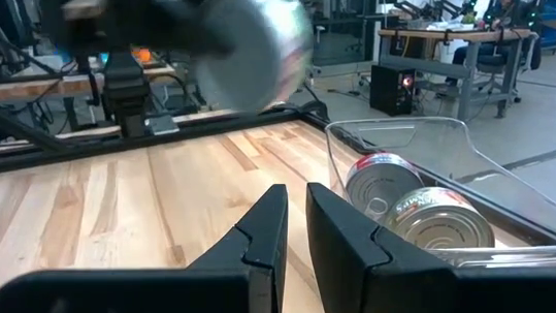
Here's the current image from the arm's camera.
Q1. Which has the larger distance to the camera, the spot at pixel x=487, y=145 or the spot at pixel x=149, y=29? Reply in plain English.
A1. I think the spot at pixel x=487, y=145.

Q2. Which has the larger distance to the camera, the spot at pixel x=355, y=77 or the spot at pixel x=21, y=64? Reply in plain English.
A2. I think the spot at pixel x=355, y=77.

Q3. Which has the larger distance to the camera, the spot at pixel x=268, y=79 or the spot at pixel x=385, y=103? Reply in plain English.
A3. I think the spot at pixel x=385, y=103.

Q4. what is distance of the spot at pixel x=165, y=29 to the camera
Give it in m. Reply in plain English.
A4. The spot at pixel x=165, y=29 sits about 0.23m away.

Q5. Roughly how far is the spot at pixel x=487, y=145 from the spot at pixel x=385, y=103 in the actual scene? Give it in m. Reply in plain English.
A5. Looks like 1.14m.

